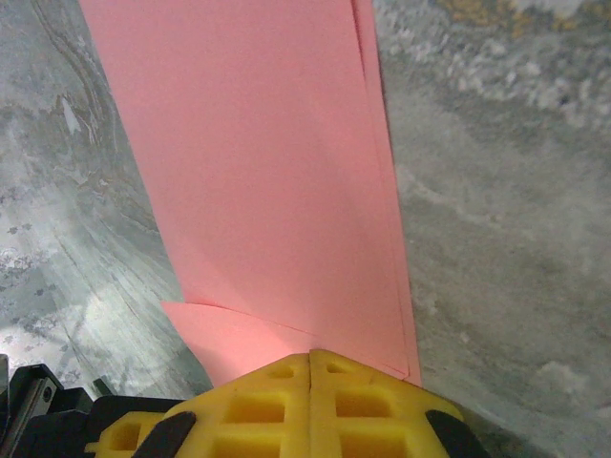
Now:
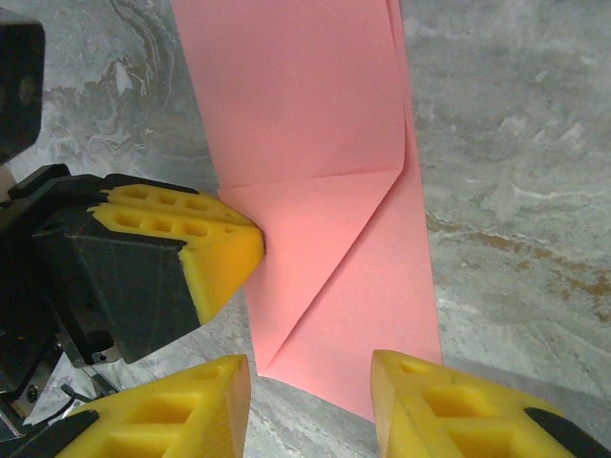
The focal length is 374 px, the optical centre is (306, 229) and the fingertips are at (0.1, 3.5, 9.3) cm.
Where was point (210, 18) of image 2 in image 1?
[142, 79]
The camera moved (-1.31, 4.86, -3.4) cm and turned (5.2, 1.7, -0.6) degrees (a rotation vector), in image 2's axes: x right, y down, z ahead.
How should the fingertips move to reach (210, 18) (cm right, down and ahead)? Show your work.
In image 1: (142, 79)
Lens distortion: small
Without the rotation = (142, 79) rotated by (-5.2, -1.7, 0.6) degrees = (135, 114)
Parallax in y = 114 - 18 = 96 px
Pixels from centre = 114 - 229 = -115 px
Depth = (focal length * move down - pixels from centre * move ahead) / parallax = (374 * 4.86 - (-115) * (-3.4)) / 96 = (1817.64 - 391) / 96 = 1426.64 / 96 = 14.9 cm
Right of the camera = (x - centre x) * depth / focal length = (210 - 306) * 14.9 / 374 = -3.8 cm
Down from the camera = (y - centre y) * depth / focal length = (18 - 229) * 14.9 / 374 = -8.4 cm
Offset = (right, down, depth) - fingertips = (-3.8, -8.4, 14.9) - (0.1, 3.5, 9.3) = (-3.9, -11.9, 5.6) cm
Between the fingers? no
